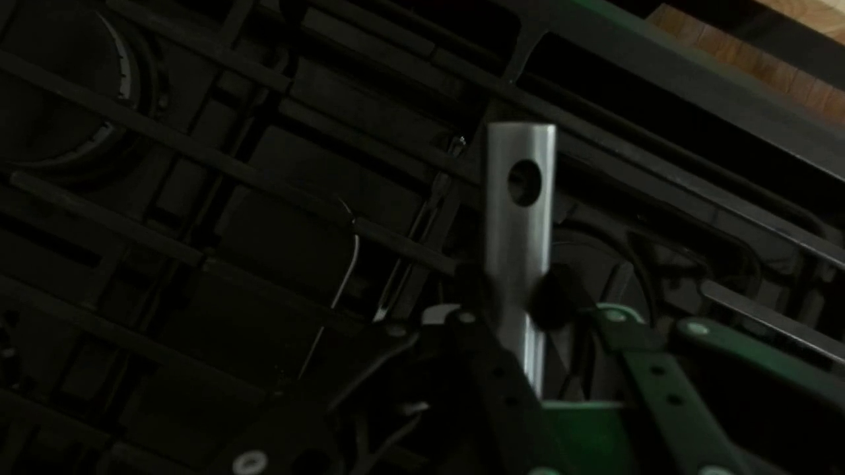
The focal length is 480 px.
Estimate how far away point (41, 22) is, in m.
0.292
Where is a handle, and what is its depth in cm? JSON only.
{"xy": [521, 218], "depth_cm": 16.2}
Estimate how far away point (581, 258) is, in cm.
31.2
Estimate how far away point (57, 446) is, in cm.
27.6
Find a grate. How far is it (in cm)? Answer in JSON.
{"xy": [159, 134], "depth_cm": 25.2}
